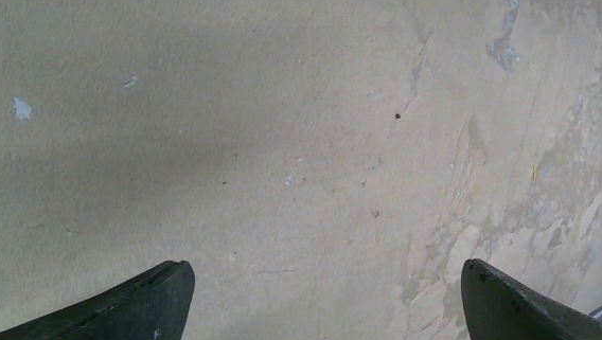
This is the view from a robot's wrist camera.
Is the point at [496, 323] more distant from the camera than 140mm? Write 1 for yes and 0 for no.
0
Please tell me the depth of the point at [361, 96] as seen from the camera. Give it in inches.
9.5in
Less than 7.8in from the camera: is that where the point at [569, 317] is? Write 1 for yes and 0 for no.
1
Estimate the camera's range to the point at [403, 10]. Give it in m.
0.249m
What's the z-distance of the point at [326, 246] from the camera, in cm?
23.9cm
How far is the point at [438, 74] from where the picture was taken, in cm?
26.8cm
